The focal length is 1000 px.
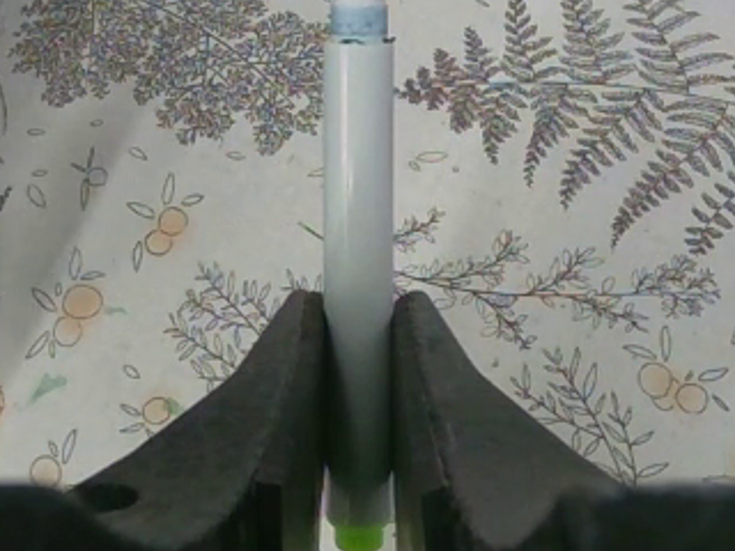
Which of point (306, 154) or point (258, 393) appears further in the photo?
point (306, 154)

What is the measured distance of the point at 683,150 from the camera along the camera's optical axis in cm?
29.0

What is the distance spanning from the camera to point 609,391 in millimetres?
273

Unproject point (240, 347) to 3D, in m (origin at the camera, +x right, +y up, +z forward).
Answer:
(-0.037, -0.021, 0.293)

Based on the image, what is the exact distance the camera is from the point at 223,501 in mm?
75

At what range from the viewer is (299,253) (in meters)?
0.299

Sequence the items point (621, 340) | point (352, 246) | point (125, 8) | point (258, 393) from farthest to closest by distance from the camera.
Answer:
point (125, 8), point (621, 340), point (352, 246), point (258, 393)

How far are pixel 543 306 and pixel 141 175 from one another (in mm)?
132

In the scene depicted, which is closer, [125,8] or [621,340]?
[621,340]

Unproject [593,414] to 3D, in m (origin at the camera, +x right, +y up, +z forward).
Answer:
(0.061, -0.037, 0.272)

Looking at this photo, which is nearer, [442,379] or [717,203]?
[442,379]

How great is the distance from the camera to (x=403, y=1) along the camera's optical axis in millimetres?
320

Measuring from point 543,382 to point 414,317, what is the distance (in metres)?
0.156

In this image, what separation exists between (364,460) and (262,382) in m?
0.033

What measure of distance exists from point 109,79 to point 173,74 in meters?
0.023

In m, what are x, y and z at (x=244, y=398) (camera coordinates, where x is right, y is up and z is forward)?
(-0.012, -0.012, 0.102)

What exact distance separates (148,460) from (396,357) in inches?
1.78

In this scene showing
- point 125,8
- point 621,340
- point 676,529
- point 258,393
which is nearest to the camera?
point 676,529

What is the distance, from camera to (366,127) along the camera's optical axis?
0.125 metres

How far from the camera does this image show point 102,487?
79 mm

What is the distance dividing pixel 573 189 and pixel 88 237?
0.491 feet

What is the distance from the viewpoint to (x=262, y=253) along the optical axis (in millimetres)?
300

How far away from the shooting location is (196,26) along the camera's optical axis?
0.329 m
